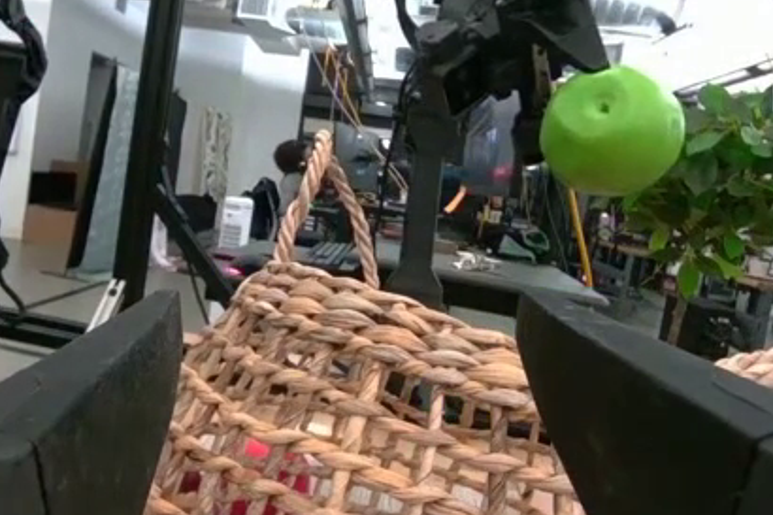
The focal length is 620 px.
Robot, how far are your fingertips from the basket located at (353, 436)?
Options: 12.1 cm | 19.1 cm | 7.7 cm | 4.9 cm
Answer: 12.1 cm
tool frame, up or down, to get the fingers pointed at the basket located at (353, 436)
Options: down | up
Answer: down
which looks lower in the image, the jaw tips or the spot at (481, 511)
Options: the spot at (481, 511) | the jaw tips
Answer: the spot at (481, 511)
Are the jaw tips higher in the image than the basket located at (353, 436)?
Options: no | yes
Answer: yes
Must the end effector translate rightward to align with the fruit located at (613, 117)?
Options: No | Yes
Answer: Yes
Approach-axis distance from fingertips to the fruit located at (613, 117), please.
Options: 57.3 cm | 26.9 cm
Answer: 26.9 cm
